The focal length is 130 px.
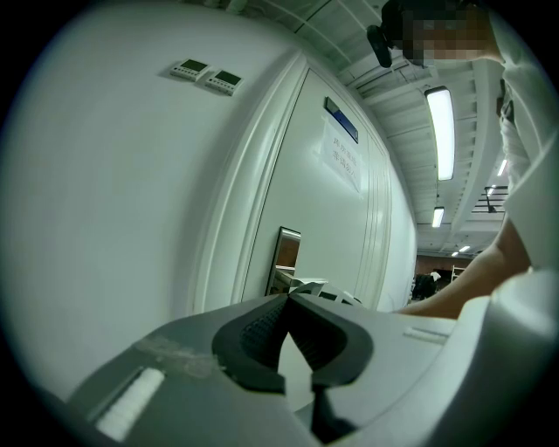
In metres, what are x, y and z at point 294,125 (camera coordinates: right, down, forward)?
(0.042, -0.325, 0.368)

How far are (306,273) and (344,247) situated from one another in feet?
0.71

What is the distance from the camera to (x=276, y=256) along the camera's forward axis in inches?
12.98

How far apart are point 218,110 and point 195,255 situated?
0.33m

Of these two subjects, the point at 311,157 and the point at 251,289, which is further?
the point at 311,157

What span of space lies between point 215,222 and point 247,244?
0.09 meters

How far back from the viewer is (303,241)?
387 mm

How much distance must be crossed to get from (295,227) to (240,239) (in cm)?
16.1

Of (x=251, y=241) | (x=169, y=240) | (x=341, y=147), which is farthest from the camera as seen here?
(x=341, y=147)

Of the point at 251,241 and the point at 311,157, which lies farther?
the point at 311,157

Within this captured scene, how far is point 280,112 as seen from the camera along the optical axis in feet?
1.06

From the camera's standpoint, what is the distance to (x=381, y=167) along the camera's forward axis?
79.0 cm

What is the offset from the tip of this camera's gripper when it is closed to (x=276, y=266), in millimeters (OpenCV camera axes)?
(-22, 53, 218)

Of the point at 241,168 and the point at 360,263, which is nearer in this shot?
the point at 241,168

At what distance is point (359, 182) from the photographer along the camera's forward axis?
0.58 m

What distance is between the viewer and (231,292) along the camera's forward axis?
26.3 centimetres

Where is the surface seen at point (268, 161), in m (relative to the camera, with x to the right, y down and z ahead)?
(-0.034, -0.163, 0.315)

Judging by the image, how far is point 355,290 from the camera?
56.6cm

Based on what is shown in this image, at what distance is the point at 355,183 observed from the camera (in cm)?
55.7

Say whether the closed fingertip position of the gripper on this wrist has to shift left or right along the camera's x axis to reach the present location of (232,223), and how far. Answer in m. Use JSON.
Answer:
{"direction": "left", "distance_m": 0.108}

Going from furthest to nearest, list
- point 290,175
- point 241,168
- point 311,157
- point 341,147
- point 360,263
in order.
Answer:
point 360,263
point 341,147
point 311,157
point 290,175
point 241,168

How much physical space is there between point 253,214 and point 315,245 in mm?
228

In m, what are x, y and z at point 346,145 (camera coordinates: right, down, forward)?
(0.305, -0.378, 0.532)

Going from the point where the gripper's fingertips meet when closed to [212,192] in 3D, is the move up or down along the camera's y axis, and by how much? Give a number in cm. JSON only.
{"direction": "up", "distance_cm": 11.8}

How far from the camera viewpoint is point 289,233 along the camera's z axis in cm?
35.3

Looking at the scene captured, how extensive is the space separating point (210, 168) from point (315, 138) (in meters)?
0.38

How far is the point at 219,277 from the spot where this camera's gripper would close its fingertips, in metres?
0.20
